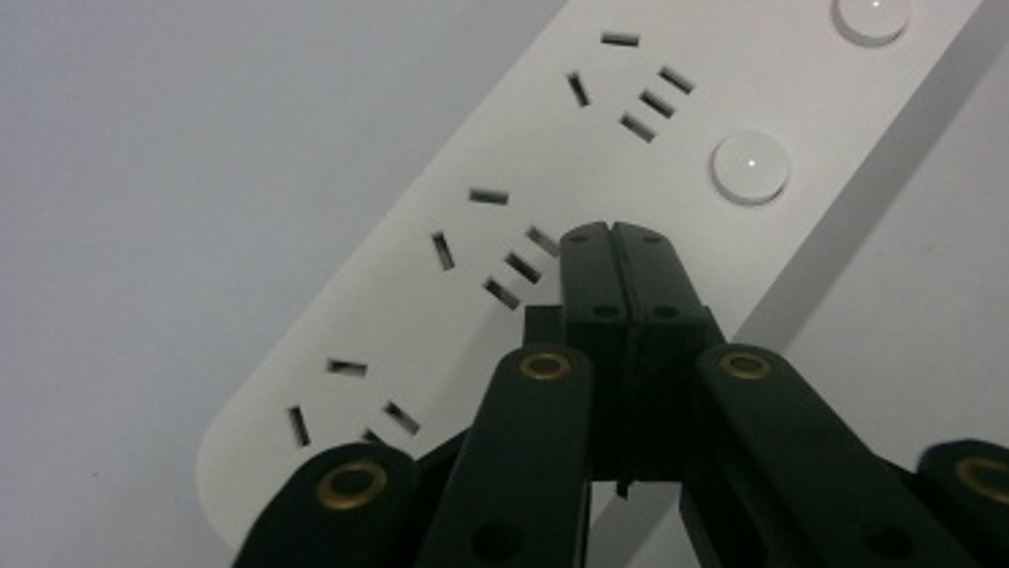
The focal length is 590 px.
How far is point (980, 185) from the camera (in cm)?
14.3
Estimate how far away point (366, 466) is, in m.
0.064
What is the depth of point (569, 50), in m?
0.121
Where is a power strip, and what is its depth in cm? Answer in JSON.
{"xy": [688, 114], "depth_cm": 11.7}
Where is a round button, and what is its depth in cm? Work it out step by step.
Position in the image: (872, 4)
Endpoints: (834, 13), (910, 13)
Size in the image = 910 − 834 = 76 px
Physical size ≈ 1.5 cm
Depth = focal length × physical size / size in the image = 590 × 1.5 / 76 = 11.6 cm
